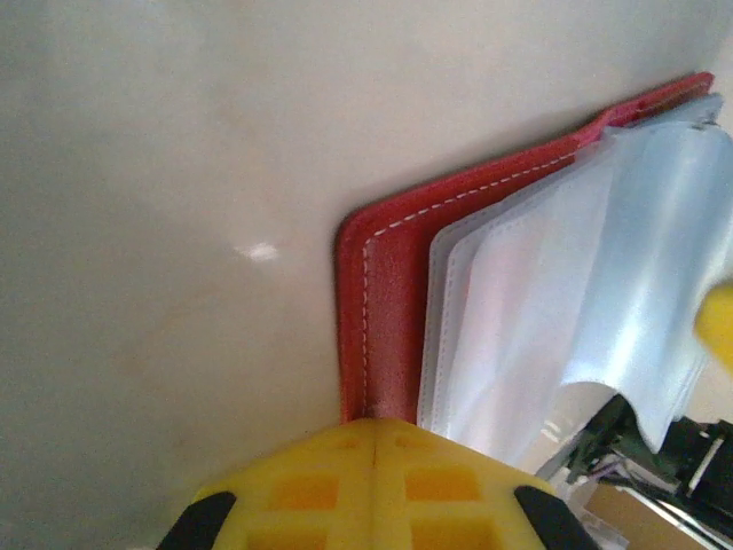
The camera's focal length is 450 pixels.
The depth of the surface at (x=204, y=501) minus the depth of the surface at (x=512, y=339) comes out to -1.6 inches.
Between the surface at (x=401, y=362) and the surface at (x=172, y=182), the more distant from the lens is the surface at (x=401, y=362).
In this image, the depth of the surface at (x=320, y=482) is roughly 2.7 inches.
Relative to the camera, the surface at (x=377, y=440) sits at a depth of 3.1 inches.
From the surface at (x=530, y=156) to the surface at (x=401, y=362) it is 1.8 inches.
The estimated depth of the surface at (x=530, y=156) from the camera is 3.4 inches.
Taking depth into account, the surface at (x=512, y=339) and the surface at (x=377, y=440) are 1.7 inches apart.
